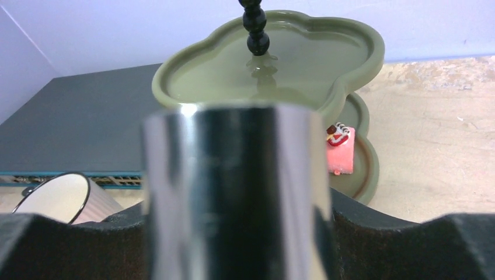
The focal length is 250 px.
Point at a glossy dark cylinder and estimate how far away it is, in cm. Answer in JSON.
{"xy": [236, 173], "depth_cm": 7.1}
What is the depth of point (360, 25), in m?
0.273
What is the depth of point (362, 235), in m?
0.063
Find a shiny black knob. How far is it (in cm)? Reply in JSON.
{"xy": [253, 17], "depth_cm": 23.4}
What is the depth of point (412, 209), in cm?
26.9
